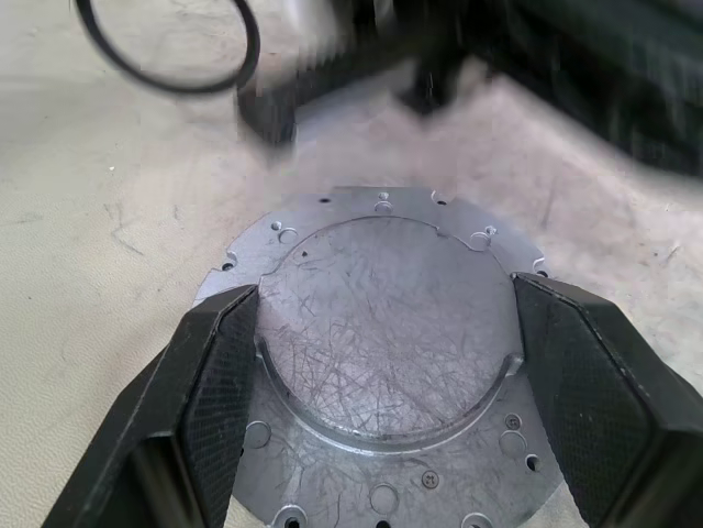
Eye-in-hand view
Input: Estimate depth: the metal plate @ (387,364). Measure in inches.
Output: 3.8
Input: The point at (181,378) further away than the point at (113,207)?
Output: No.
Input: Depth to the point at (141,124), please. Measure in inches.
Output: 7.8
